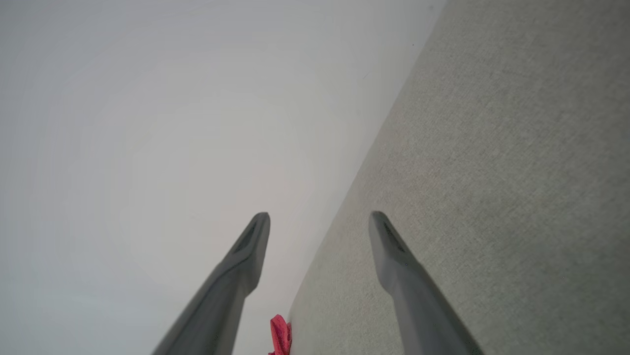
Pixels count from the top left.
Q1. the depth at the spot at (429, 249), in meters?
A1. 0.213 meters.

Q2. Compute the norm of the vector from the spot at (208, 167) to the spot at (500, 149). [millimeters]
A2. 555 millimeters.

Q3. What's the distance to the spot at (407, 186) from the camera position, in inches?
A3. 10.5 inches.

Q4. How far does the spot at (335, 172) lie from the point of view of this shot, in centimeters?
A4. 60.3 centimeters.

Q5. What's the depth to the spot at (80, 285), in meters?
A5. 0.686 meters.

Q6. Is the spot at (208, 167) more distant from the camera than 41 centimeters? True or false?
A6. True.

